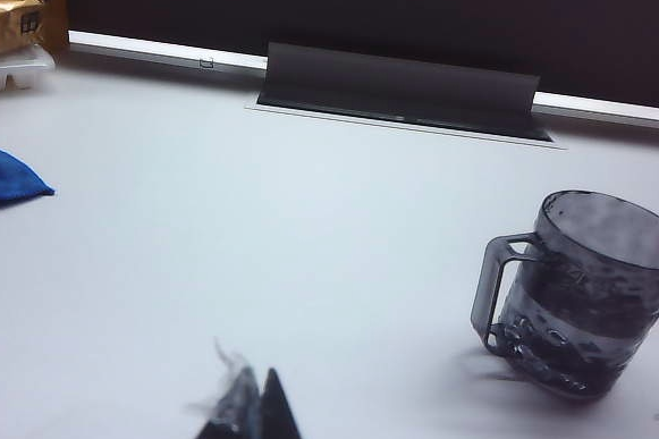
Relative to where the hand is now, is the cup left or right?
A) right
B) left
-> A) right
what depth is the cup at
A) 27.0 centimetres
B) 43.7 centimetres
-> A) 27.0 centimetres
